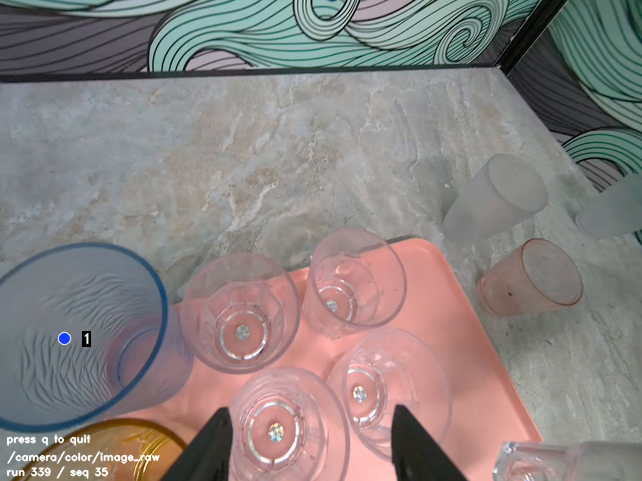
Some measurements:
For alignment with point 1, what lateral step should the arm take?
15.8 cm to the left.
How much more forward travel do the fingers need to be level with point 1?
About 7.5 cm.
